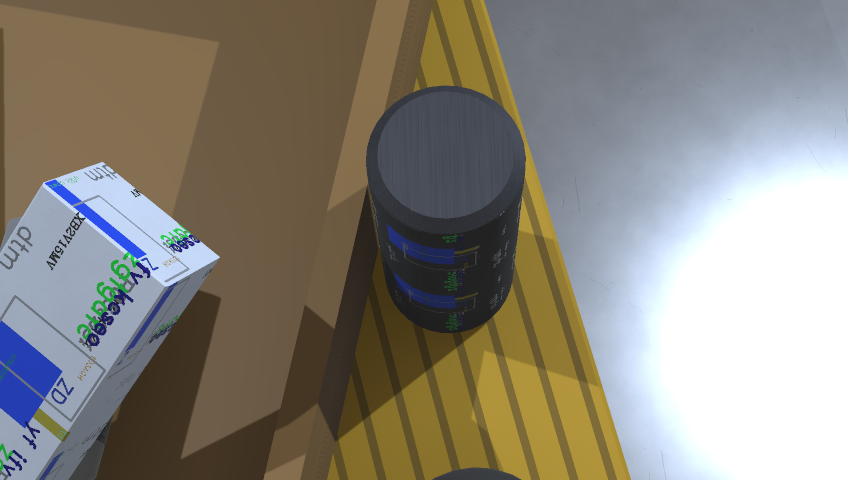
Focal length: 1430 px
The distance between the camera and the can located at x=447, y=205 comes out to 46.5 cm.
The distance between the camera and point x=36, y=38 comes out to 63.4 cm.
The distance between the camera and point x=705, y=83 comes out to 140.8 cm.
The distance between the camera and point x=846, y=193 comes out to 136.8 cm.
